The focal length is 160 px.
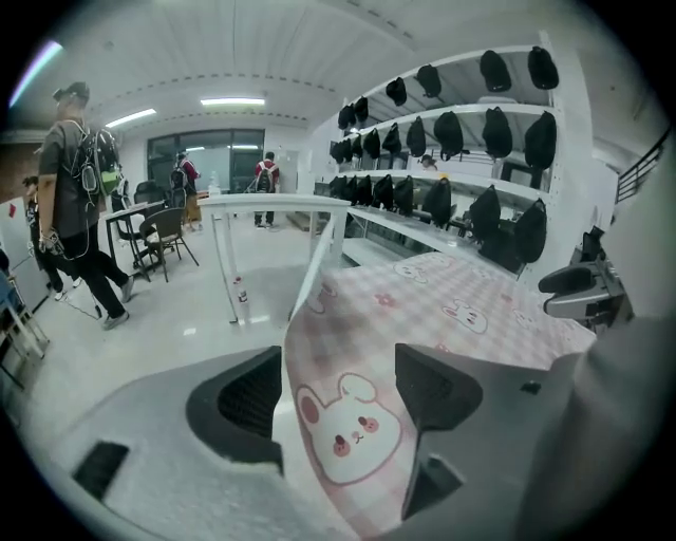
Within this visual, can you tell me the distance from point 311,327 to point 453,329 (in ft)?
0.670

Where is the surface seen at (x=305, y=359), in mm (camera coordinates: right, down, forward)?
(-30, 85, 138)

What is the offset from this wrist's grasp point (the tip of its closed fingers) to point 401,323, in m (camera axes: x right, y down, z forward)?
(0.079, 0.019, 0.090)

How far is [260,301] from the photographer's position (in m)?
1.138

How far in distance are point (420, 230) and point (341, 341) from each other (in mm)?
1104

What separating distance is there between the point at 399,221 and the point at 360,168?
0.650 metres

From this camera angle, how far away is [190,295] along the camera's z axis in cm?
105.1

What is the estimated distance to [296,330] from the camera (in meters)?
0.169

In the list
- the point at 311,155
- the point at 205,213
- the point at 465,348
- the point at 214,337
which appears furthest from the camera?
the point at 311,155

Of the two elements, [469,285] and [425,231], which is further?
[425,231]

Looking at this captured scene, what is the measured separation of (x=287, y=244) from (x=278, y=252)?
0.301m

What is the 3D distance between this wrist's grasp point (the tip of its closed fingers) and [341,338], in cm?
6.3

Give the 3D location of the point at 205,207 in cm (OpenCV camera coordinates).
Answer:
(-60.1, -28.7, 57.5)

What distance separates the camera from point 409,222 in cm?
126.7

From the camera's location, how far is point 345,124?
1.351 meters

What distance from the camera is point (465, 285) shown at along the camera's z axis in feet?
1.055

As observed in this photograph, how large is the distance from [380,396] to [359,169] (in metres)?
1.674

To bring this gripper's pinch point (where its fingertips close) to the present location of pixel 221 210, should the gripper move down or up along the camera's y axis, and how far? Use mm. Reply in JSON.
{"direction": "up", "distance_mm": 333}

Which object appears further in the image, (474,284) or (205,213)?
(205,213)

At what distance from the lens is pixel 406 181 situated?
0.901 m

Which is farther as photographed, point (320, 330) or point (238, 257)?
point (238, 257)

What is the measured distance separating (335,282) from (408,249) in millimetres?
1787

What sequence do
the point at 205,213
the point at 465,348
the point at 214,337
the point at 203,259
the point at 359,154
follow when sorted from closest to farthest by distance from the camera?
the point at 465,348
the point at 205,213
the point at 214,337
the point at 359,154
the point at 203,259

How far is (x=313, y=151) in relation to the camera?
11.677 ft

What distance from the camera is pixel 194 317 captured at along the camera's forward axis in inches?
34.66

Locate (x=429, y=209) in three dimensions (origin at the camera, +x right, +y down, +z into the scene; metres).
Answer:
(0.513, -0.338, 0.782)

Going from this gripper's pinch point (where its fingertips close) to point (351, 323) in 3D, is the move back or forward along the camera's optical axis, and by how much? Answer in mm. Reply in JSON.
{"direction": "forward", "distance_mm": 81}
